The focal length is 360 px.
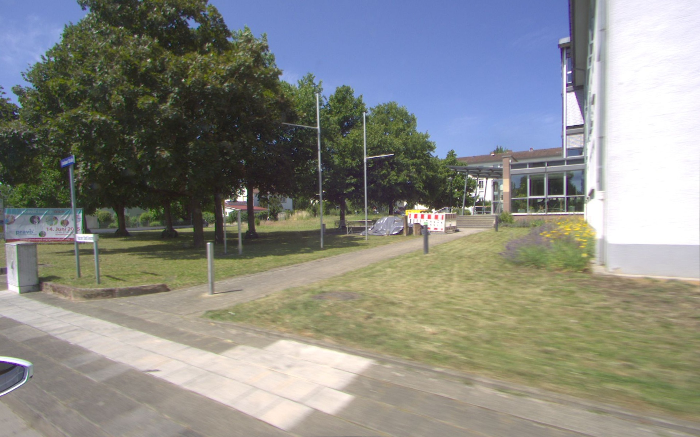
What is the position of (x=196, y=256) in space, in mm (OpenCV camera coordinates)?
(-5061, 984, 11766)

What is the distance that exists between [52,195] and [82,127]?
21.3m

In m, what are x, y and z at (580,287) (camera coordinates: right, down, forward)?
(3.53, 0.92, 5.50)

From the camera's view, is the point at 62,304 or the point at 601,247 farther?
the point at 601,247

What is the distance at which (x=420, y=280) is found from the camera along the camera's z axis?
677 cm

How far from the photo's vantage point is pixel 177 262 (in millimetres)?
10074

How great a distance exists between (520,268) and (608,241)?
1.63m

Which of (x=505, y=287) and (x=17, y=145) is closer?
(x=505, y=287)

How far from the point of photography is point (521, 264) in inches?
293

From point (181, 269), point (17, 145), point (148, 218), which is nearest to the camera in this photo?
point (181, 269)

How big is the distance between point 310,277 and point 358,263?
2200 mm

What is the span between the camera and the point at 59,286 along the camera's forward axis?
6.97 m

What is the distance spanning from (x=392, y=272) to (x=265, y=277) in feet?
9.48

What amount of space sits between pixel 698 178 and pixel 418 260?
5601 mm

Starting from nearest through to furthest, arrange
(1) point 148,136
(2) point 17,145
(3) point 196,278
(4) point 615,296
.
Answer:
1. (4) point 615,296
2. (3) point 196,278
3. (1) point 148,136
4. (2) point 17,145

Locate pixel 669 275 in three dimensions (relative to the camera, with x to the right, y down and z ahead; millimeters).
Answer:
(5124, 771, 5752)

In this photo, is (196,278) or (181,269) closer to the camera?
(196,278)

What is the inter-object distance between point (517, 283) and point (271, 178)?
15099mm

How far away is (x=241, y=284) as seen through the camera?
24.5 feet

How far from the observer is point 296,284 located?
7279 millimetres

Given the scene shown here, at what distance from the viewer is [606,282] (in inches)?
223

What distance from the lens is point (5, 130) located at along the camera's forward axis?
453 inches

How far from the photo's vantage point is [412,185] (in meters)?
36.9
